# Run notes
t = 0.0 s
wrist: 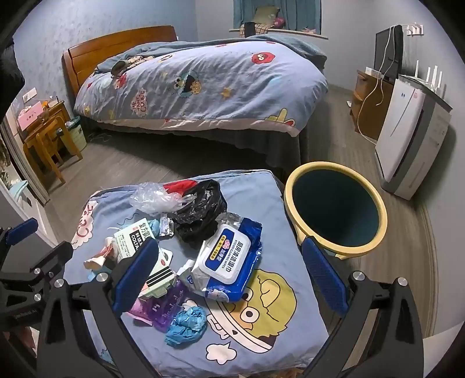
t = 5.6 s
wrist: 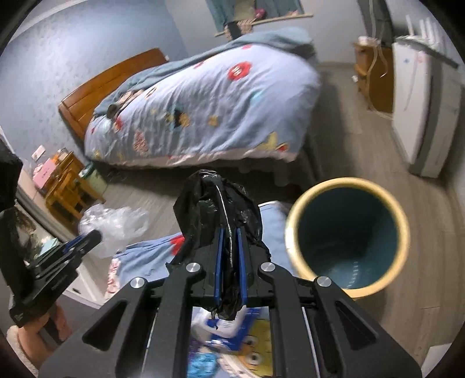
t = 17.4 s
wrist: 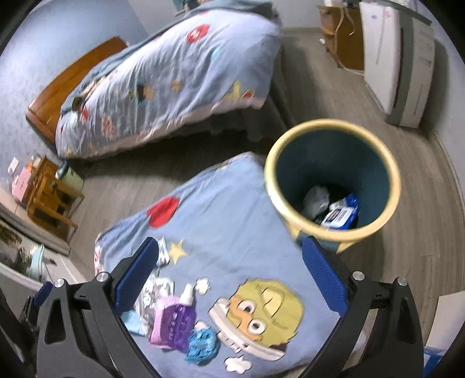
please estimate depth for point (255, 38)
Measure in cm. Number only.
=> 27.3
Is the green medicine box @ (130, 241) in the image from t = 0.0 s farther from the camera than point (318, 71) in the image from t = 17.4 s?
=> no
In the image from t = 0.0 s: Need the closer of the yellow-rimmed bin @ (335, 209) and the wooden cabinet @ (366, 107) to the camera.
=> yellow-rimmed bin
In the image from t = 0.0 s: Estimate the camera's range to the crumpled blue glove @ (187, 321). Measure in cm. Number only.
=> 19.7
